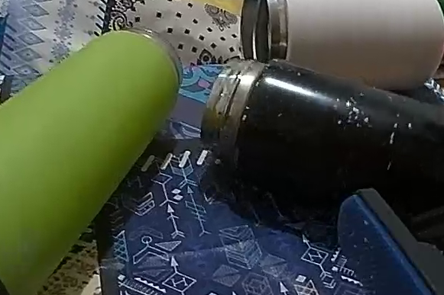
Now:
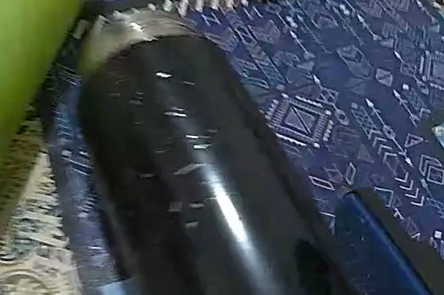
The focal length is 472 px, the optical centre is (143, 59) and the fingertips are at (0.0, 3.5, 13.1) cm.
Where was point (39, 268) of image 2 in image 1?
out of view
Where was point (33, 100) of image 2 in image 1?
[92, 222]
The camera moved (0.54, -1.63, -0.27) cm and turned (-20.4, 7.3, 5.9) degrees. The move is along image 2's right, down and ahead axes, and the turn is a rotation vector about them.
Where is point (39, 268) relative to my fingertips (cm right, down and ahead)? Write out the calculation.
Match in image 1: out of view, so can't triangulate
Depth by eye ≈ 16.1 cm
Right of the camera ≈ -3.9 cm
Down from the camera ≈ 7.9 cm
From the fingertips = (right, down, depth) − fingertips = (-3.9, 7.9, 16.1) − (0.0, 3.5, 13.1) = (-3.9, 4.4, 3.0) cm
Between the fingers? no
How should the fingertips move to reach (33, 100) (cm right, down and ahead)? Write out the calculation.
Match in image 1: (92, 222)
Lens distortion: too large to triangulate
Depth by eye ≈ 19.9 cm
Right of the camera ≈ -4.8 cm
Down from the camera ≈ 1.8 cm
From the fingertips = (right, down, depth) − fingertips = (-4.8, 1.8, 19.9) − (0.0, 3.5, 13.1) = (-4.8, -1.7, 6.8) cm
Between the fingers? no
